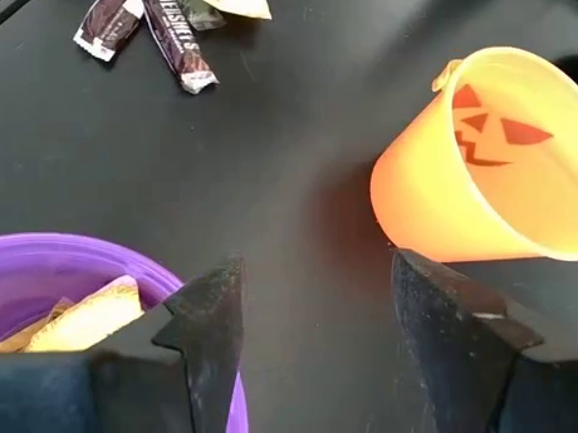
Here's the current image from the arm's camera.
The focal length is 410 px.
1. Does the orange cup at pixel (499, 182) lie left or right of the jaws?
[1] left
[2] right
2
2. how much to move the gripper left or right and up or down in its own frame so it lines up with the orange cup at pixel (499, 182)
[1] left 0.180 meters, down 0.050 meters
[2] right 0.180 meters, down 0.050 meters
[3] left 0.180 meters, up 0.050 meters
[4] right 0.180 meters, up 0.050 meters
2
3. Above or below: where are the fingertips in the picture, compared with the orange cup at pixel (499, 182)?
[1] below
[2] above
1
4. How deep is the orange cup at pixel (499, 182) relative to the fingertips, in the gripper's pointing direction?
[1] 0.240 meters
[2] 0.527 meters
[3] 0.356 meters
1
